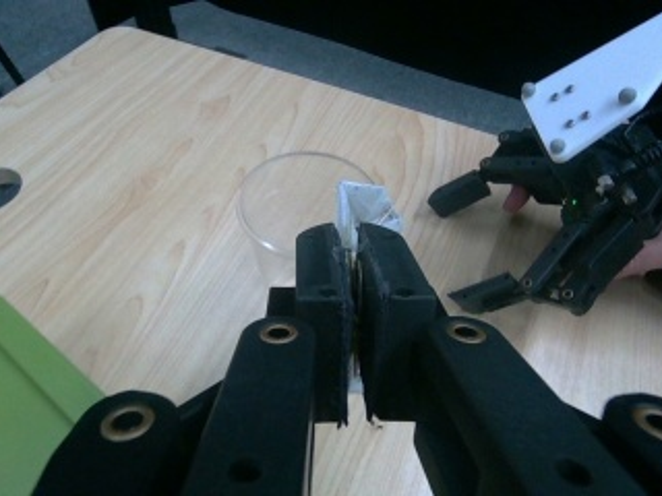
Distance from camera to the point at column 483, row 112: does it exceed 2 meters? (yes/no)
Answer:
No.
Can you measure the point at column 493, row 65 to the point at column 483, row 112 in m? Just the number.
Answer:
0.152
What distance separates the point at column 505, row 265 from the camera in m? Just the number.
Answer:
0.322
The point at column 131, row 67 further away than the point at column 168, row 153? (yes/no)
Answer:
Yes.
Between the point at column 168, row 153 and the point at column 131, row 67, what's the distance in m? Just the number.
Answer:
0.143
